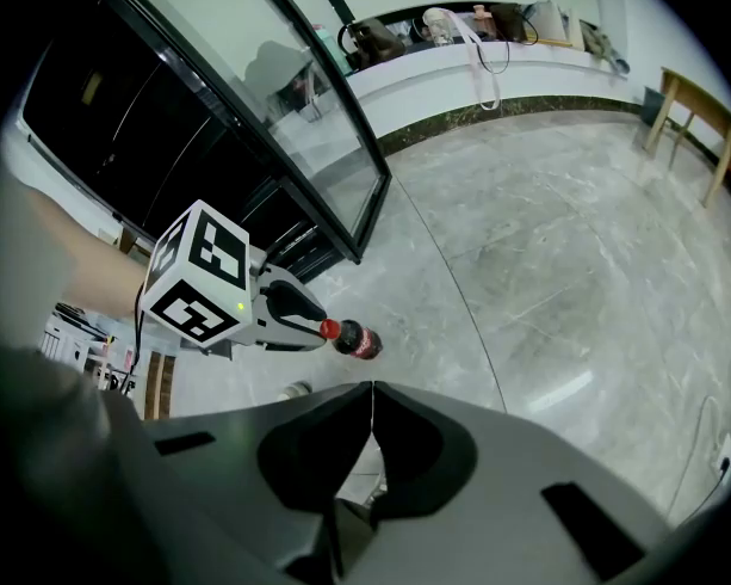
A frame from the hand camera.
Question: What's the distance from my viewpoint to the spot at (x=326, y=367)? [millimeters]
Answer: roughly 426 mm

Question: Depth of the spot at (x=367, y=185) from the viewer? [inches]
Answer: roughly 21 in

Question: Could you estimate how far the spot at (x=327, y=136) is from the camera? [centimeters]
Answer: roughly 36 cm

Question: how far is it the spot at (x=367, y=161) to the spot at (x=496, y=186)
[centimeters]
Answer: roughly 41 cm

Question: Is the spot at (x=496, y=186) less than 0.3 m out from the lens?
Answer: no

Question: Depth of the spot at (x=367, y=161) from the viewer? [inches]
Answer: roughly 20 in

